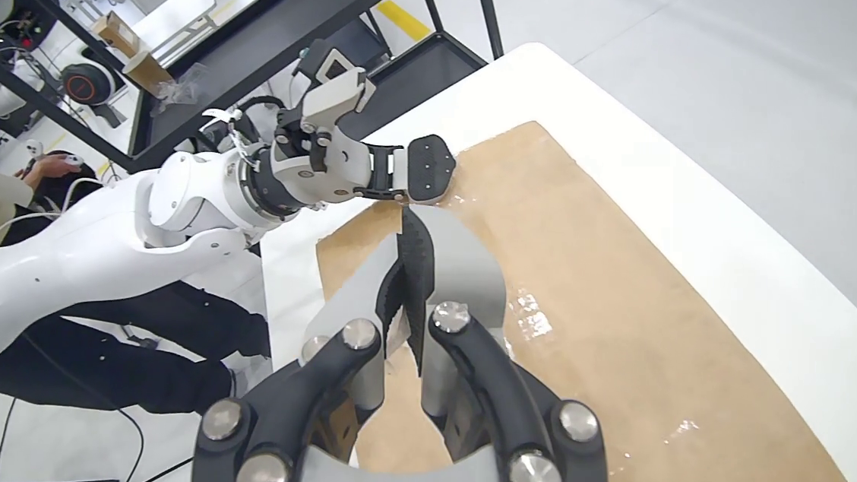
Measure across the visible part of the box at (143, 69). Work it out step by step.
Actual size ≈ 8.5 cm
Endpoints: (131, 58), (160, 84)
Size in the image = √((160 - 131)² + (84 - 58)²) = 39 px
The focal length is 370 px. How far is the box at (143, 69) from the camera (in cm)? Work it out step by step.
Depth = focal length · actual size / size in the image = 370 · 8.5 / 39 = 80.6 cm
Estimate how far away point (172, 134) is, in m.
0.669
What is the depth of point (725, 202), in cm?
37.7
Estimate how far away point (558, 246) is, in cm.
25.3
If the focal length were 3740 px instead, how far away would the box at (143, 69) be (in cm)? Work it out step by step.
Depth = focal length · actual size / size in the image = 3740 · 8.5 / 39 = 815.1 cm
